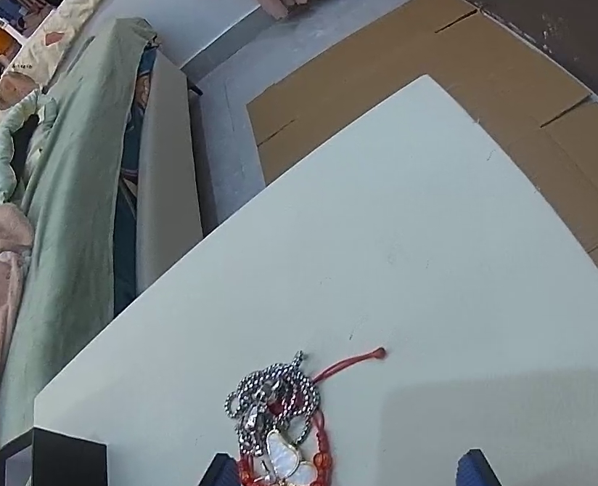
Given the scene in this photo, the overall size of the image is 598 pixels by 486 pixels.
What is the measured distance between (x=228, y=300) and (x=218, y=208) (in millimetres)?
920

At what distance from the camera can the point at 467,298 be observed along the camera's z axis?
17.1 cm

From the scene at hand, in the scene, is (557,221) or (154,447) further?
(154,447)

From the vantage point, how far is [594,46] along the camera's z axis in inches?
22.94

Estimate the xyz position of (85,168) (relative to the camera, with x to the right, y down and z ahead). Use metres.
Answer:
(-0.374, -0.146, 0.719)

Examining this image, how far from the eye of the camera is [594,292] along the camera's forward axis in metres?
0.138

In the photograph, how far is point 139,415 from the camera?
0.264 metres

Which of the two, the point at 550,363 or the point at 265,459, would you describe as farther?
the point at 265,459

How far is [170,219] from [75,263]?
0.306 m

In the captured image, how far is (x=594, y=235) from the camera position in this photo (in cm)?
56.4

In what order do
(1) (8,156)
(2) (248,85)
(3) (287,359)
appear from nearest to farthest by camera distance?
(3) (287,359), (1) (8,156), (2) (248,85)

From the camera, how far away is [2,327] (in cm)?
51.4

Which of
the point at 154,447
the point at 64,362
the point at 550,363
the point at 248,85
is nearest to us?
the point at 550,363

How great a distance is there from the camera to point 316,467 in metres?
0.173

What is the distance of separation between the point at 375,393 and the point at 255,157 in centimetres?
104.5

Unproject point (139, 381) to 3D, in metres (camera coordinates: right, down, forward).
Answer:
(-0.110, 0.089, 0.279)

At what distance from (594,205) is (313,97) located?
2.523 ft

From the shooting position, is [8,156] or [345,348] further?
[8,156]

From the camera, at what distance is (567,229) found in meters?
0.156

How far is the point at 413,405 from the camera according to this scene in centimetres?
16.3

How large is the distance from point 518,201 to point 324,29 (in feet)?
4.451

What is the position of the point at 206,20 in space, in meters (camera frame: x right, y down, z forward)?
(-0.364, -0.866, 1.540)

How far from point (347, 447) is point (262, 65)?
1.457 m
